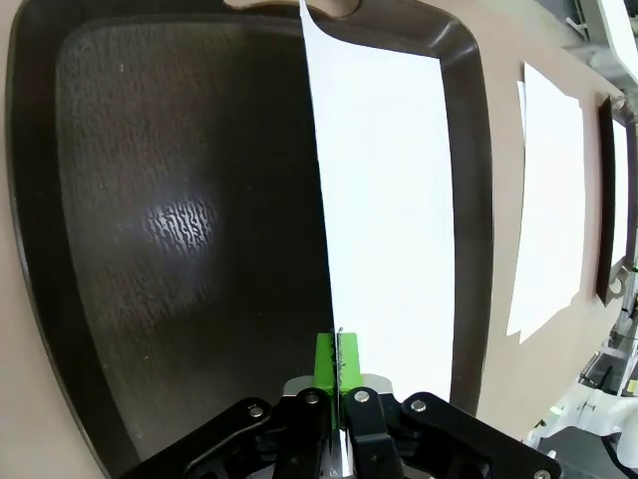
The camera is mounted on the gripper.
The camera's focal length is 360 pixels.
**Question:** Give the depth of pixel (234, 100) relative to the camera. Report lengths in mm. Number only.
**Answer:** 168

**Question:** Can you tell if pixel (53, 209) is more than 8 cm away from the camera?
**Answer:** Yes

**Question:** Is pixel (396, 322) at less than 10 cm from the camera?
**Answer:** No

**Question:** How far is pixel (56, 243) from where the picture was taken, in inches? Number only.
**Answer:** 5.2

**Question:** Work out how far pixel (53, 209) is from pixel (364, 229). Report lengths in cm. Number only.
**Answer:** 17.1

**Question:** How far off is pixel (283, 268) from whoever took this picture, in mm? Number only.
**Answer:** 197

